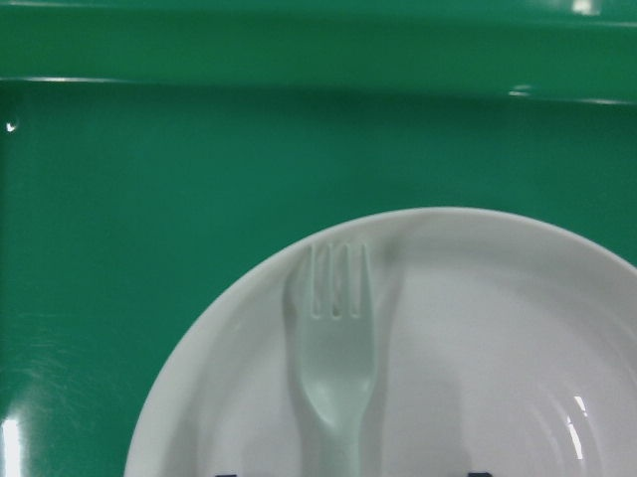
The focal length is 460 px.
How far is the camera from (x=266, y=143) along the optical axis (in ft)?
0.46

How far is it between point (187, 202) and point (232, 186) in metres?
0.01

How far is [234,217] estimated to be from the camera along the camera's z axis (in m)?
0.14

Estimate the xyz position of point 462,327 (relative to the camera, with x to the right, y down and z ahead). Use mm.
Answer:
(41, 25, 131)

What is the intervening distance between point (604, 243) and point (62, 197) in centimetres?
16.4

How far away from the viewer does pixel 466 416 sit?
0.13 meters

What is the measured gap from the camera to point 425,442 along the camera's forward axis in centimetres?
12.9

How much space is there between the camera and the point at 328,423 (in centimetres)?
12.9

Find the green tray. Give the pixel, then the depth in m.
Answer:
(150,199), 0.141 m

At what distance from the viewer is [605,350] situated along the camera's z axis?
13.0 centimetres

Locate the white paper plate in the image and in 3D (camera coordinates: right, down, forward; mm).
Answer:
(518, 329), at (57, 25, 131)

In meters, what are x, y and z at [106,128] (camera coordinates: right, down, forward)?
(-0.065, -0.034, 0.141)

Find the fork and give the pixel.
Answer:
(333, 369)

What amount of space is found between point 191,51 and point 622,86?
12.1cm

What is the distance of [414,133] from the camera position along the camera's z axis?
13.8 cm

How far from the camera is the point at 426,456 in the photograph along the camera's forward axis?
0.13 meters

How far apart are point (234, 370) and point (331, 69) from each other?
9.0 centimetres
